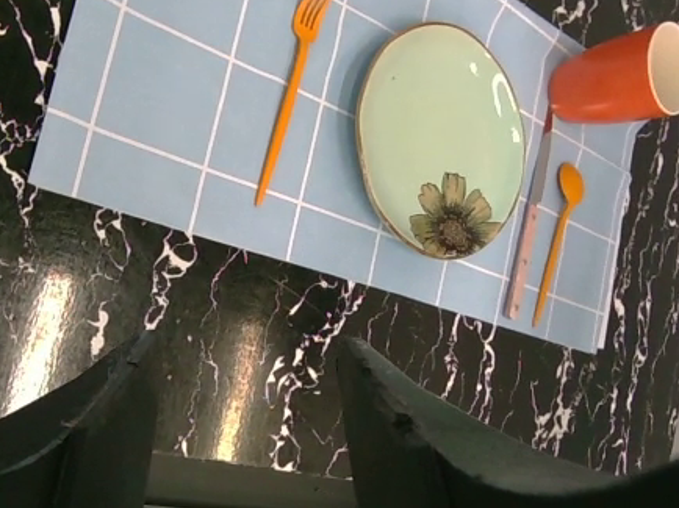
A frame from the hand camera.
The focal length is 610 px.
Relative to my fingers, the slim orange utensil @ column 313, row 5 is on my right.
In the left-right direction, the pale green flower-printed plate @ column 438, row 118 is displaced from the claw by 15.5 cm right.
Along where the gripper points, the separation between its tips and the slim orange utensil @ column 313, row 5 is 37.4 cm.
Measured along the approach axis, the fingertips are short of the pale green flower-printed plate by 36.3 cm.
